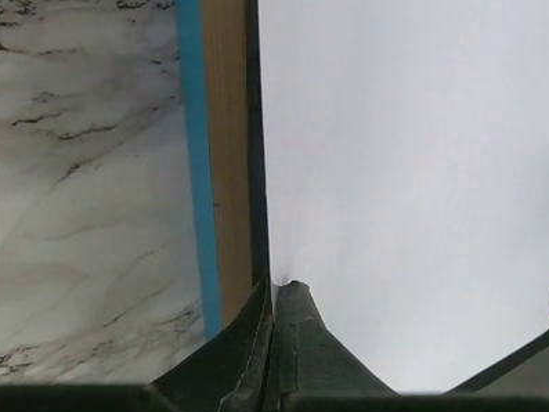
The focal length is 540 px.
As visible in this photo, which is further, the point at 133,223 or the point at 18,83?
the point at 133,223

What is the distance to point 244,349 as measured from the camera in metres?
0.094

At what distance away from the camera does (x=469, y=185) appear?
270 mm

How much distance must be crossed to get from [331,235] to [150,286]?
7.5cm

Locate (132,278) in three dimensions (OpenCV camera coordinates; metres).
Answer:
(-0.054, 0.028, 0.210)

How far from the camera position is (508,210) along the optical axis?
1.011ft

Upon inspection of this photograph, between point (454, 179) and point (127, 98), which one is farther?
point (454, 179)

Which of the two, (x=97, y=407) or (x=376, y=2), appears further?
(x=376, y=2)

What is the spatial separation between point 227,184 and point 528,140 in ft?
0.608

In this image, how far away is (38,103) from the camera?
163mm

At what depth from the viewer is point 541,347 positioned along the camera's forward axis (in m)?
0.461

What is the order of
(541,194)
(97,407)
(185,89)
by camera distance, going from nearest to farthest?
(97,407) → (185,89) → (541,194)

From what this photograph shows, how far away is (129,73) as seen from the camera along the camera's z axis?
17.2cm

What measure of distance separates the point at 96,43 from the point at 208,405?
0.126 meters

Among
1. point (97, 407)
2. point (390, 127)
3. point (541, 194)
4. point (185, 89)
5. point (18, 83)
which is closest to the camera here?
point (97, 407)

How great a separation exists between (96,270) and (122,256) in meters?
0.010

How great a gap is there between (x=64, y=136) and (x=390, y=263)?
15.6 cm

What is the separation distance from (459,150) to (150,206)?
0.145 metres

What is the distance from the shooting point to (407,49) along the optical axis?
203mm

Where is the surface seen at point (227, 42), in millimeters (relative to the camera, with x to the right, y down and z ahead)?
(-13, -47, 159)

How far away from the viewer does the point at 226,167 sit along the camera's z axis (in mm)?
182

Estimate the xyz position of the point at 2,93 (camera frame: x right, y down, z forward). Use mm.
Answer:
(-76, -32, 157)

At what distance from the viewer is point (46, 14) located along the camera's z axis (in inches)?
6.02
